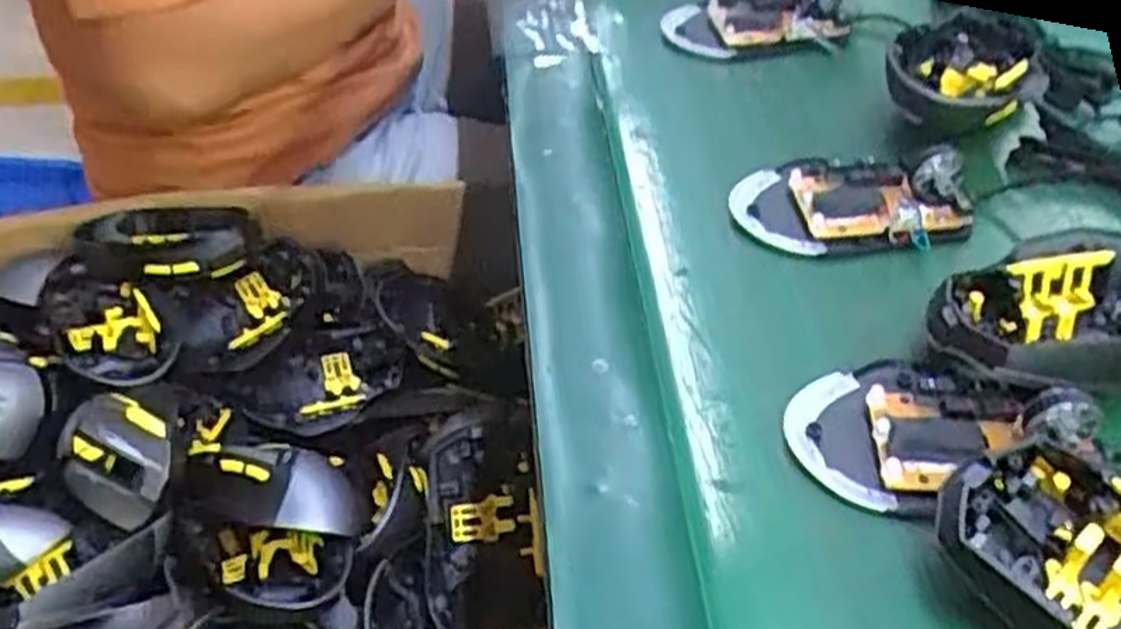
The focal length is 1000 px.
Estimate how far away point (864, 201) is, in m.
0.46
